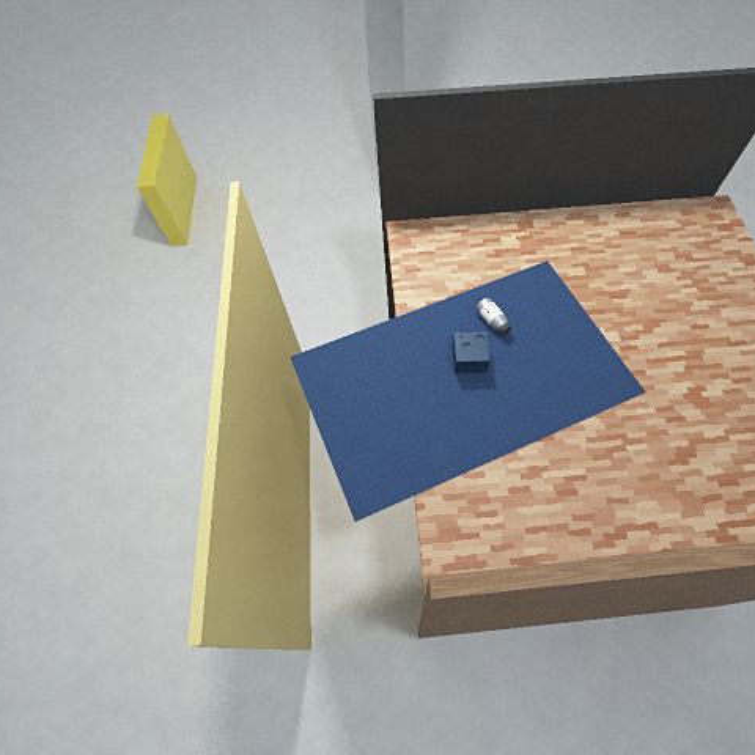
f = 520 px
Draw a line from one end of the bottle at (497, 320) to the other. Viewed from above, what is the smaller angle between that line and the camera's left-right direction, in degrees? 60
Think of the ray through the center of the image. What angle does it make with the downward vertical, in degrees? 28
